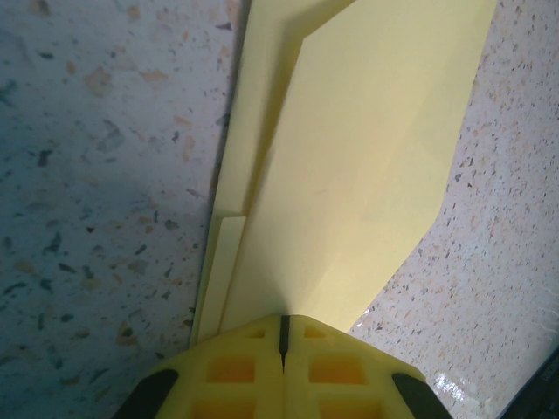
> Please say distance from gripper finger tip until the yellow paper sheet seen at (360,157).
~52mm.
